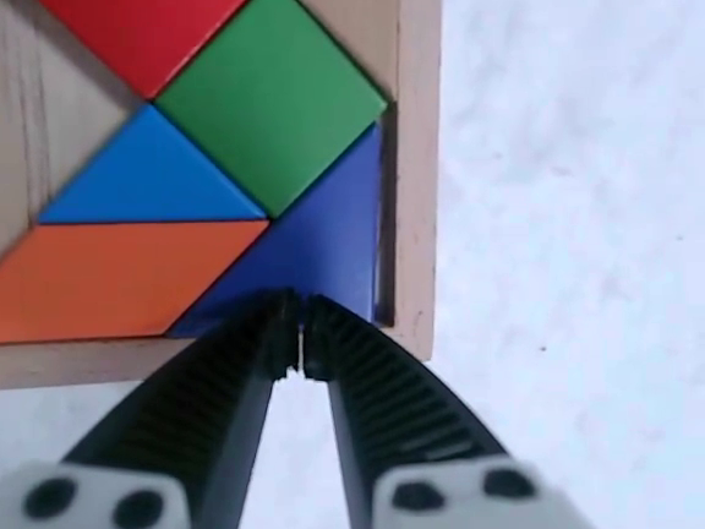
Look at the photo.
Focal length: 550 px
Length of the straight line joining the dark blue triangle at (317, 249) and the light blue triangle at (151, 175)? 0.04m
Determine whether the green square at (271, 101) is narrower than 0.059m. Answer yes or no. Yes
